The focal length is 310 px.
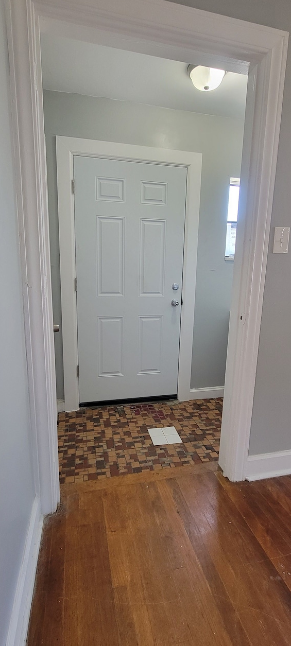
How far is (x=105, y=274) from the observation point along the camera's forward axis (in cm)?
230

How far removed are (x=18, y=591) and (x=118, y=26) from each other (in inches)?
74.8

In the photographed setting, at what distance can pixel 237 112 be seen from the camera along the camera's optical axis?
2183 mm

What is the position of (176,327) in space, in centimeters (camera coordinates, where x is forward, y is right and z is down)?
(252, 25, 3)

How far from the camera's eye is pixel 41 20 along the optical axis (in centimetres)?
107

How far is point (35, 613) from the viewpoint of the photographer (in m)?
1.03

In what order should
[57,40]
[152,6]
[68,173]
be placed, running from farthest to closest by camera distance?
[68,173]
[57,40]
[152,6]

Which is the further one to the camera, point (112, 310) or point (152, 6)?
point (112, 310)

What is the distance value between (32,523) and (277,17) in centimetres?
220

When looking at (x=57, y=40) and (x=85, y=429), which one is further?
(x=85, y=429)

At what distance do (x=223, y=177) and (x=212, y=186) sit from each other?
0.37ft

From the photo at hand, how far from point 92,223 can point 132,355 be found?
3.43 ft

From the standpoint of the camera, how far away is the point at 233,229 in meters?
2.47

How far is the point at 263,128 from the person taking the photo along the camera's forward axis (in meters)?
1.27

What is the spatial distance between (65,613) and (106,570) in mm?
187

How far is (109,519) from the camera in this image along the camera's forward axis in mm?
1394

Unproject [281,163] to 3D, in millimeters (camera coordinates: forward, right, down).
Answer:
(1324, 592, -692)

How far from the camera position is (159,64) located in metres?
1.62

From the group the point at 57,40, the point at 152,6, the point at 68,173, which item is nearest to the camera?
the point at 152,6

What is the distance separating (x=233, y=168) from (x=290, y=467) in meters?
2.10

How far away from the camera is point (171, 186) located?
7.44ft

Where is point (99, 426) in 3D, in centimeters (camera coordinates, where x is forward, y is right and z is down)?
(220, -32, 73)
